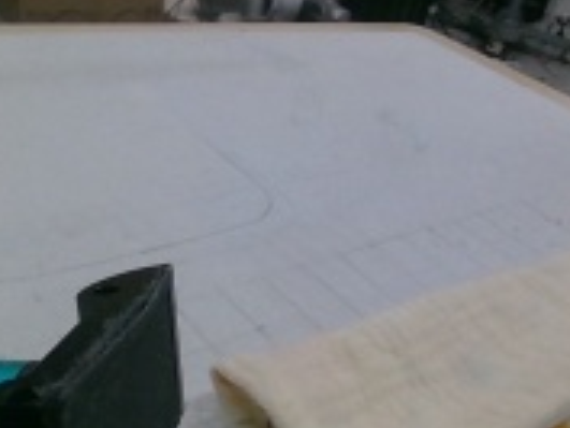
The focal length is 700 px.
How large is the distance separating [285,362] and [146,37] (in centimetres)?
34.2

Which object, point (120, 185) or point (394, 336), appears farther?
point (120, 185)

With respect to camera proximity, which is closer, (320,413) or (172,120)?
(320,413)

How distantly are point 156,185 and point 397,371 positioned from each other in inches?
5.95

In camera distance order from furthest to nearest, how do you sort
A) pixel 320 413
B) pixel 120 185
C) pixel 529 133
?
pixel 529 133
pixel 120 185
pixel 320 413

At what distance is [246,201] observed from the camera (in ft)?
1.037

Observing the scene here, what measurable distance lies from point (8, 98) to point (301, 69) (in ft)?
0.652

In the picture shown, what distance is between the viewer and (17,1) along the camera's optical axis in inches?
91.52

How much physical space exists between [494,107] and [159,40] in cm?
24.0

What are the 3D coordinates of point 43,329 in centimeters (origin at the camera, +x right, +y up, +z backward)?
(-7.4, -3.6, -22.2)

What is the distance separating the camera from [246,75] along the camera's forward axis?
458 mm

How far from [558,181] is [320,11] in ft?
7.654

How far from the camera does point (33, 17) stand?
2383 mm

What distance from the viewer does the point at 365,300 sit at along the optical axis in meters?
0.267

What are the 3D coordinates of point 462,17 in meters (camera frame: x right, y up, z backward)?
(0.925, 1.013, -3.651)

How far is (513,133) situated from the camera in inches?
18.39

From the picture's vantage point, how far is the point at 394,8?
1546 mm

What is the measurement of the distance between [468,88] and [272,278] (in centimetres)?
32.9

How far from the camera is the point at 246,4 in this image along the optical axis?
262.8 centimetres

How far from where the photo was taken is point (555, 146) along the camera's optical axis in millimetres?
463

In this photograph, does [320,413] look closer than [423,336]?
Yes

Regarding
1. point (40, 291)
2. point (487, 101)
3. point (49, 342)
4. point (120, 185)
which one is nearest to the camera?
point (49, 342)

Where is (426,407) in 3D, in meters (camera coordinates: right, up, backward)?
(0.042, -0.057, -0.200)
